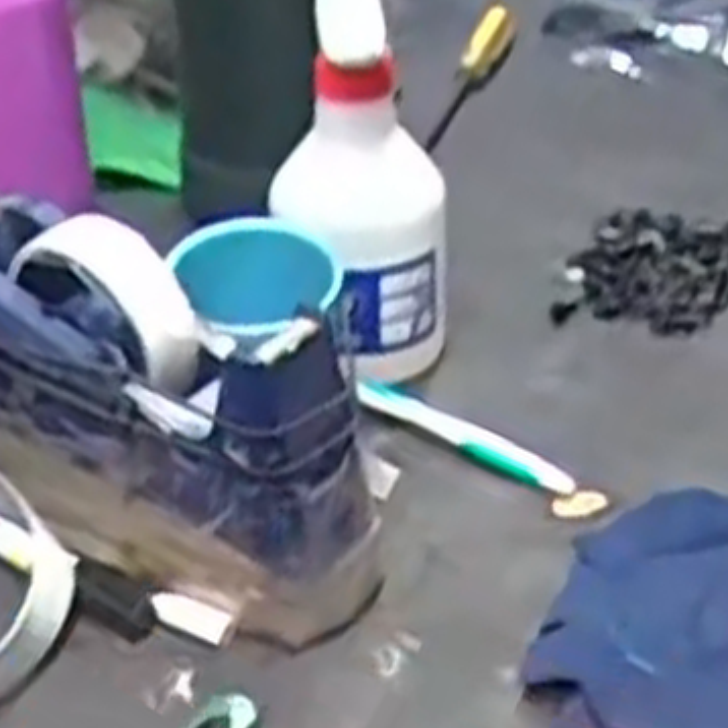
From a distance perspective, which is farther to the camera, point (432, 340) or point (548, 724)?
point (432, 340)

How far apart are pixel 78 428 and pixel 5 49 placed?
0.212 m

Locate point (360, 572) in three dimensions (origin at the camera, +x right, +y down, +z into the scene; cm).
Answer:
(-0.1, 7.8, 58.2)

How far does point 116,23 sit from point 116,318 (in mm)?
431

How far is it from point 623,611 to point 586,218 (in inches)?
16.92

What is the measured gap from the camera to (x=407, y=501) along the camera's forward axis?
65.3cm

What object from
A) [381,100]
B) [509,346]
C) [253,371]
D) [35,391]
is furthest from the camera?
[509,346]

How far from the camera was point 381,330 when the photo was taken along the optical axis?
0.699 metres

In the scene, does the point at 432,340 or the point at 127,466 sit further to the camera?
the point at 432,340

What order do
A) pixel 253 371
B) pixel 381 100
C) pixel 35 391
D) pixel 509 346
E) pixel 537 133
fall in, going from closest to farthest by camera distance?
pixel 253 371, pixel 35 391, pixel 381 100, pixel 509 346, pixel 537 133

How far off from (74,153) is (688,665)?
1.257ft

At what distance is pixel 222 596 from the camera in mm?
575

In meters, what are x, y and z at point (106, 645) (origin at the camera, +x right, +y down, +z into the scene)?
(-0.097, 0.106, 0.581)

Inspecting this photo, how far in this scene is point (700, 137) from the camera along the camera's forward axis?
0.977 meters

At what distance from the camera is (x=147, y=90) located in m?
0.936

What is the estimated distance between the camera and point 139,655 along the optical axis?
1.887 feet

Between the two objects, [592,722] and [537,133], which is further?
[537,133]

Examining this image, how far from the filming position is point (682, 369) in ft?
2.437

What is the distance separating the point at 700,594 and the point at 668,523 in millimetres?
47

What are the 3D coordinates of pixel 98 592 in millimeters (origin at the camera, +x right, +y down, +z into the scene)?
(-102, 88, 594)

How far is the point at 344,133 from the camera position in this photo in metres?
0.678

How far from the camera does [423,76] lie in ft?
3.471

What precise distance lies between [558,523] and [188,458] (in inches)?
6.44
